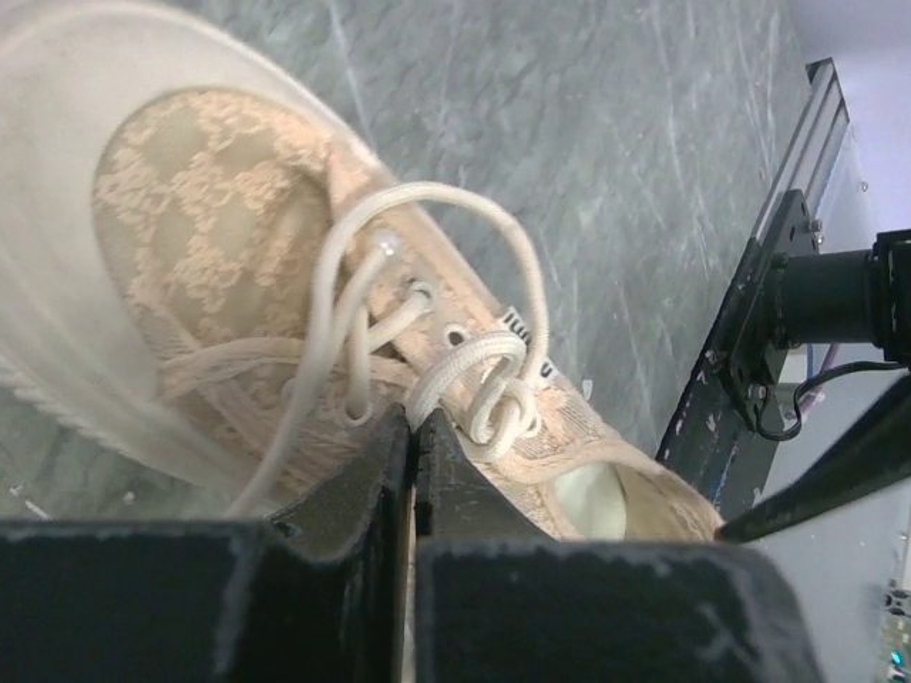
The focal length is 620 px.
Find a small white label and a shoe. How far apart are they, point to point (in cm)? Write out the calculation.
Small white label: pixel (511, 319), depth ≈ 17.5 cm
Shoe: pixel (143, 228), depth ≈ 11.6 cm
Difference in the image plane ≈ 7.8 cm
Depth difference = 17.5 - 11.6 = 5.9 cm
Distance = √(difference in the image plane² + depth difference²) = √(7.8² + 5.9²) = 9.8 cm
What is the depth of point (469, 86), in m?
0.243
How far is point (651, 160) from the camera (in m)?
0.340
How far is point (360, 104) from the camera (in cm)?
20.8
